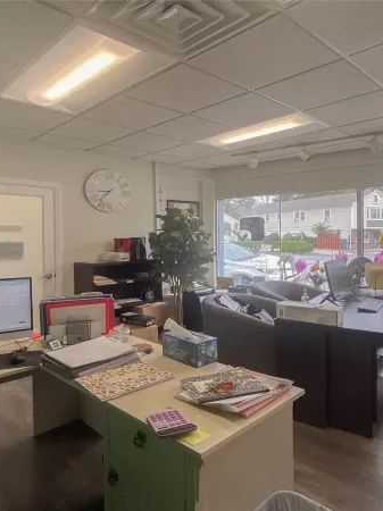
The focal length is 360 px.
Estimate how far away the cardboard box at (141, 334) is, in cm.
360.5
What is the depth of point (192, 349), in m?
1.848
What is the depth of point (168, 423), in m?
1.241
